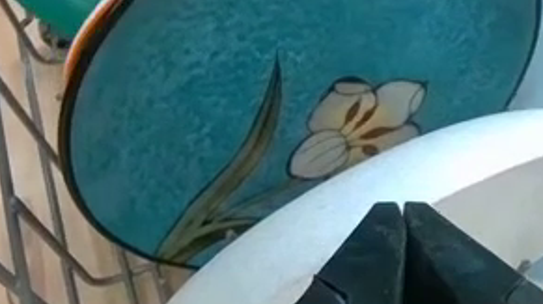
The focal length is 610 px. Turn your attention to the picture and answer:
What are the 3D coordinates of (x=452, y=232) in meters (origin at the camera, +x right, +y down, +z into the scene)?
(0.027, 0.012, 0.089)

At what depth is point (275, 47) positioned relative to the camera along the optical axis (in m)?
0.220

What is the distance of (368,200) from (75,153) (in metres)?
0.116

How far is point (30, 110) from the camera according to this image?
0.413 m

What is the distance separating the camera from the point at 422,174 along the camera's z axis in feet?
0.423

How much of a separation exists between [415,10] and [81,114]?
0.419 ft

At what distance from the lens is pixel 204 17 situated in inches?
7.81

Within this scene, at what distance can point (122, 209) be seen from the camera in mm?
236

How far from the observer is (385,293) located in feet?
0.233

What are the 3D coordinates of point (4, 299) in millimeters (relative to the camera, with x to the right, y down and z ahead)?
(-136, 76, 342)

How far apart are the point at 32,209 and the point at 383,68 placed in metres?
0.228

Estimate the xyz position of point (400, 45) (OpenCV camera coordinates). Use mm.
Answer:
(53, -44, 245)

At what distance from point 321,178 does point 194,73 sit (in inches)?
3.87

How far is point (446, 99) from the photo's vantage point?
0.281 m

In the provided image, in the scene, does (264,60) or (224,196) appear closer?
(264,60)

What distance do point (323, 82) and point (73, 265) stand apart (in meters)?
0.178

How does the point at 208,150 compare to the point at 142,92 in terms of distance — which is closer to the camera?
the point at 142,92

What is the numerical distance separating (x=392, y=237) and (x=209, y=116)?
0.150m

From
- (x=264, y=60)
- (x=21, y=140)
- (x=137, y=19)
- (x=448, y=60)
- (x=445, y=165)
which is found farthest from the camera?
(x=21, y=140)

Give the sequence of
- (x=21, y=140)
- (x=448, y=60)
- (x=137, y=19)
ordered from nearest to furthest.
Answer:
(x=137, y=19) < (x=448, y=60) < (x=21, y=140)

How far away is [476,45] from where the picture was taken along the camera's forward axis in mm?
260

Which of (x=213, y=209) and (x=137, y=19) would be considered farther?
(x=213, y=209)

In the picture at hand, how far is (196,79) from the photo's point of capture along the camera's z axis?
0.215 meters
